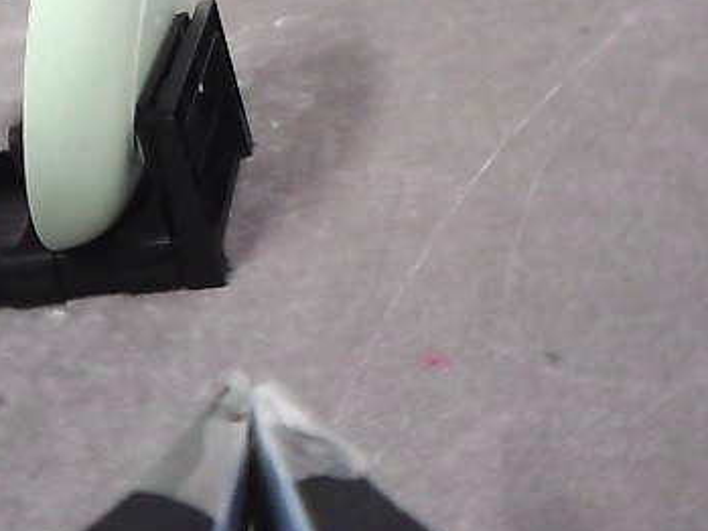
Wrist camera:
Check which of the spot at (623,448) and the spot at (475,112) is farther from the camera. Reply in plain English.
The spot at (475,112), it's more distant.
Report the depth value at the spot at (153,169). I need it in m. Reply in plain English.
The depth is 0.336 m.
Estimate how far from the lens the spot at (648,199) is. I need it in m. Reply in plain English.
The camera is 0.364 m from the spot at (648,199).
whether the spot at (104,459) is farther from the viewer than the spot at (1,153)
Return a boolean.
False
